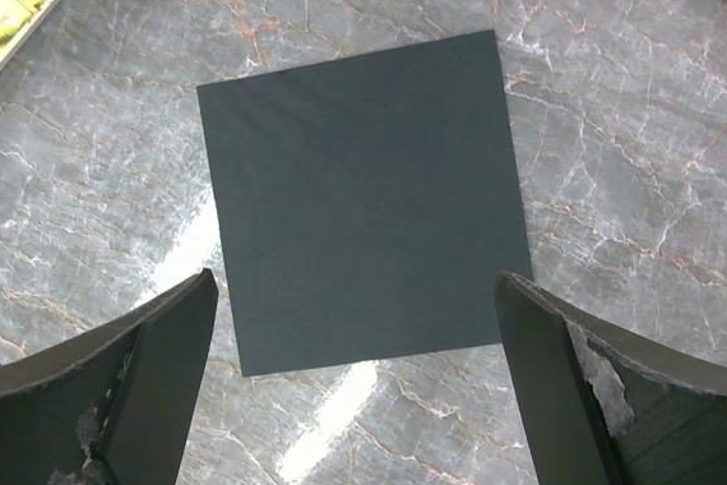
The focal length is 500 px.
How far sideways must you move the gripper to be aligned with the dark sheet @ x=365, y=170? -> right: 0.2 inches
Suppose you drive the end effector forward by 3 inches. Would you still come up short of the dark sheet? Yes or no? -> yes
